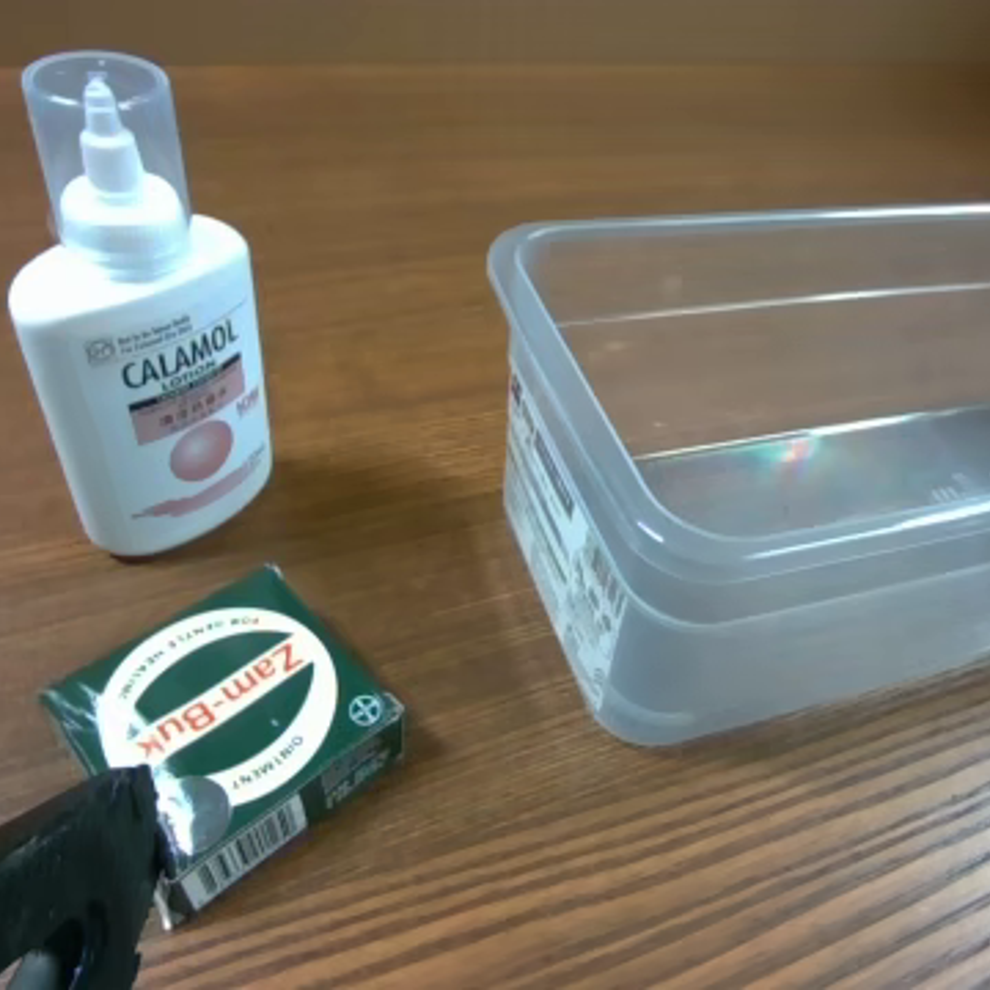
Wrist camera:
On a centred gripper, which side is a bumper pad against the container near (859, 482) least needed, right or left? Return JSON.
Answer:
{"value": "left"}
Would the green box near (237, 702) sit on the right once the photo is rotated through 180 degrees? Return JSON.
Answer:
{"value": "yes"}
